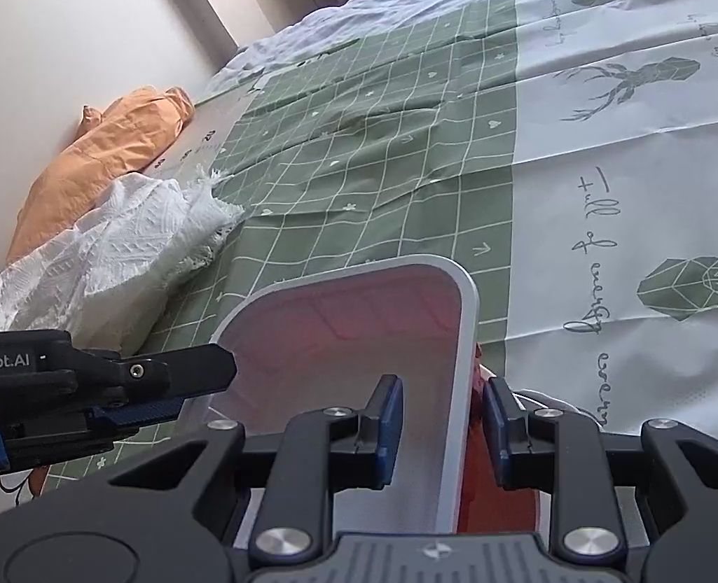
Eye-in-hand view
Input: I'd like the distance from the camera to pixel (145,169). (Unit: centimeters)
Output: 109.7 centimeters
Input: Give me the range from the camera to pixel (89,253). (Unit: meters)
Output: 0.642 meters
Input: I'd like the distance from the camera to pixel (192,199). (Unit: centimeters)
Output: 65.7 centimeters
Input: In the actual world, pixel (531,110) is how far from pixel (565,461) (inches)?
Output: 19.9 inches
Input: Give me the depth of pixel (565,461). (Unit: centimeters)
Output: 7.3 centimeters
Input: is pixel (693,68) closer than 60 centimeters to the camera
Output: yes
